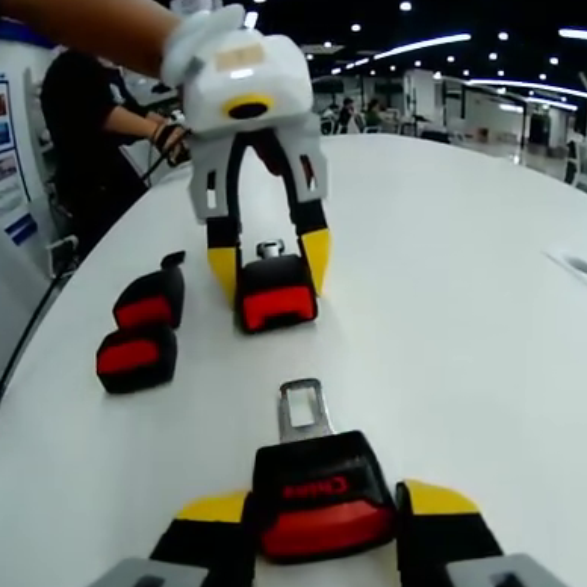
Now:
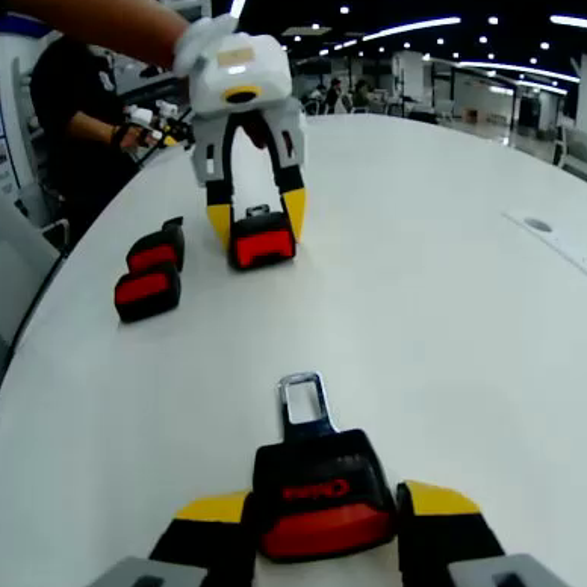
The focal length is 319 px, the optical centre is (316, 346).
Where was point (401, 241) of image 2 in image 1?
[440, 293]
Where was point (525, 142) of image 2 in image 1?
[536, 160]
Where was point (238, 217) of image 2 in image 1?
[246, 260]
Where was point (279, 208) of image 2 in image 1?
[296, 250]
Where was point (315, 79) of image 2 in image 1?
[327, 98]
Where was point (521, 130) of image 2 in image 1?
[531, 148]
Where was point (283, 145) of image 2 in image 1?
[301, 174]
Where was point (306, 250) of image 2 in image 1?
[329, 304]
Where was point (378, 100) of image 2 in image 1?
[391, 119]
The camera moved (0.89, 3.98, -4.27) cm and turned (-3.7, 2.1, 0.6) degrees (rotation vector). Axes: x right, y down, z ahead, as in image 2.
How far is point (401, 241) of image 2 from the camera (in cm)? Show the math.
Same point in image 1: (440, 293)
Lens distortion: too large to triangulate
Depth ≈ 27.4 cm
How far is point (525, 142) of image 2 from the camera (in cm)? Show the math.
Same point in image 1: (536, 160)
Lens distortion: too large to triangulate
Depth ≈ 372.7 cm
